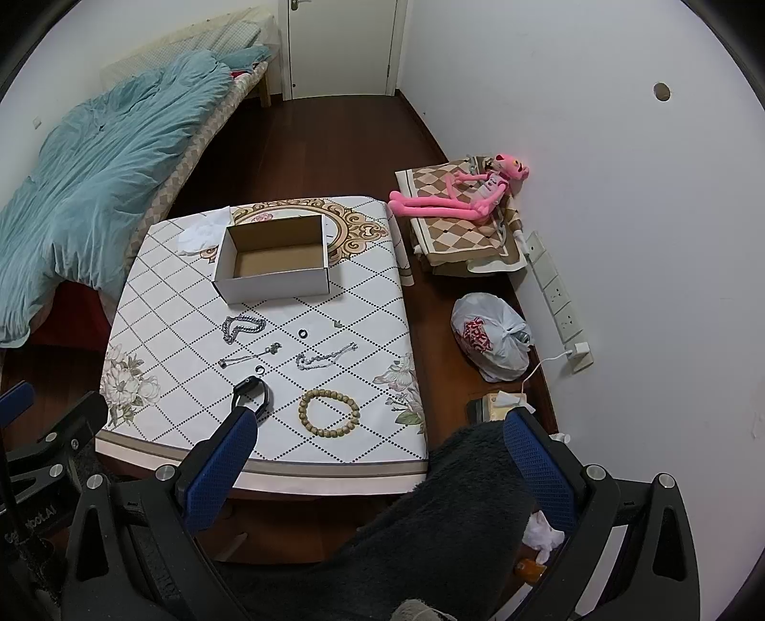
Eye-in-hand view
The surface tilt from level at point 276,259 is 1°.
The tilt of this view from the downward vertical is 30°.
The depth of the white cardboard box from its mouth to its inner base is 2.6 in.
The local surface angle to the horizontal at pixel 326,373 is 0°.
